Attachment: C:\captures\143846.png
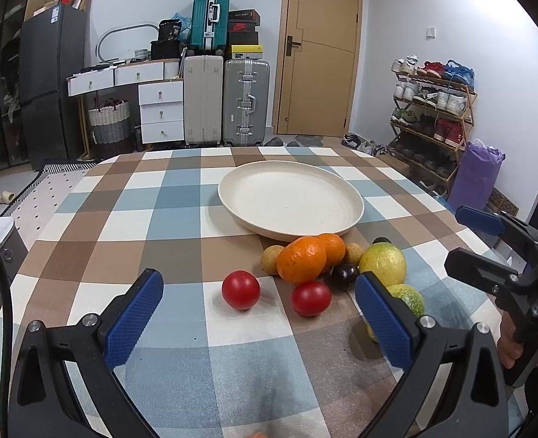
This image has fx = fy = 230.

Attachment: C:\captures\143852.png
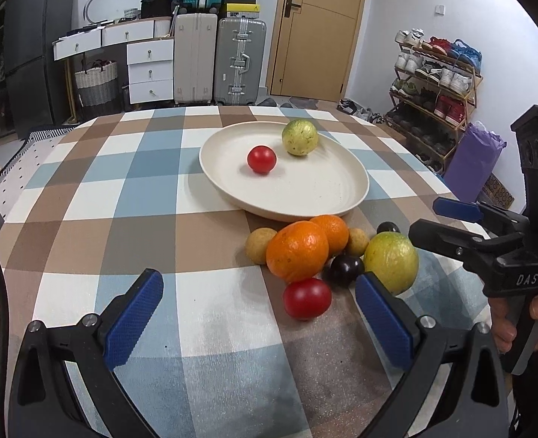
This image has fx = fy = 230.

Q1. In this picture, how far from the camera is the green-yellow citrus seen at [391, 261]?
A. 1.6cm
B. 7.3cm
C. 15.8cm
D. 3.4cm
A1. C

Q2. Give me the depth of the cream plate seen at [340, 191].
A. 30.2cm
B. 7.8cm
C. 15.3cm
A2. A

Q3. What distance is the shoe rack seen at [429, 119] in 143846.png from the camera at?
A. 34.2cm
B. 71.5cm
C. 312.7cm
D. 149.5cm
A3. D

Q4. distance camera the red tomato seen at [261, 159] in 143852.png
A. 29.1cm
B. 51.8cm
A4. A

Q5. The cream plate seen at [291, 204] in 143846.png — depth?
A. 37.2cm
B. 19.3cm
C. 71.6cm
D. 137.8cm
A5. A

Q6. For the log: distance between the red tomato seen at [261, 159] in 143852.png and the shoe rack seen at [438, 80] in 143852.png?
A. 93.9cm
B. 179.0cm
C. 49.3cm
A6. B

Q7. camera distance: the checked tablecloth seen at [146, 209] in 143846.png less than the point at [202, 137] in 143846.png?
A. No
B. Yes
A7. B

